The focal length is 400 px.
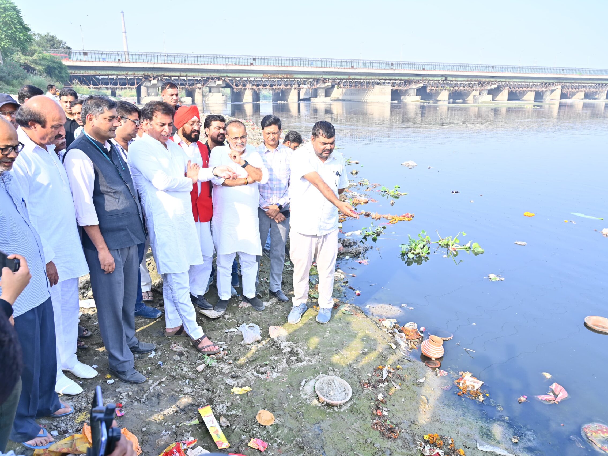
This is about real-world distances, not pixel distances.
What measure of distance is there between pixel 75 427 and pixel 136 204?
1586 millimetres

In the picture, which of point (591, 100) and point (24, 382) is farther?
point (591, 100)

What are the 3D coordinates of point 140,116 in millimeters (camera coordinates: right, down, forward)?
(-1678, -1148, 4180)

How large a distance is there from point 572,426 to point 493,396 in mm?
612

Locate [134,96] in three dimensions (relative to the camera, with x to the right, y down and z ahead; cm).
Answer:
(-2284, -1773, 5475)

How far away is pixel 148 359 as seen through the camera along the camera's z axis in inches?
137

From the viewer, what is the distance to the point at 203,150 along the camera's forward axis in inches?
167

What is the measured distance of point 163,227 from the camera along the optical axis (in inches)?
135

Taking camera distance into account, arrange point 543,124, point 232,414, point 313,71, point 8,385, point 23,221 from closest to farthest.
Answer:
1. point 8,385
2. point 23,221
3. point 232,414
4. point 543,124
5. point 313,71

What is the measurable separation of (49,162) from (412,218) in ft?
22.4

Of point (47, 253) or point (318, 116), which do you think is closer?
point (47, 253)

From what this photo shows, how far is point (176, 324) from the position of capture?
3.83 meters

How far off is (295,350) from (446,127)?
25.2 metres

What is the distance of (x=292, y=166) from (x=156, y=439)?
2663 mm

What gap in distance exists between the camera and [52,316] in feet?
8.55

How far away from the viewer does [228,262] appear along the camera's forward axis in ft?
14.0

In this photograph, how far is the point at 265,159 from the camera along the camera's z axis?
4.61 metres

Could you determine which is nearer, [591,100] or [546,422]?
[546,422]

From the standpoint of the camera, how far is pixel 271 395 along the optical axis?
3157 millimetres

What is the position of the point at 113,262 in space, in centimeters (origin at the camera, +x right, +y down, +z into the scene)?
(-139, 25, 296)

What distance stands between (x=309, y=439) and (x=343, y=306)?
2.00 m

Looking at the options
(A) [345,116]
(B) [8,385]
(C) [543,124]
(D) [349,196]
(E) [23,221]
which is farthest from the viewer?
(A) [345,116]

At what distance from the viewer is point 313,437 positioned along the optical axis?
9.25 ft
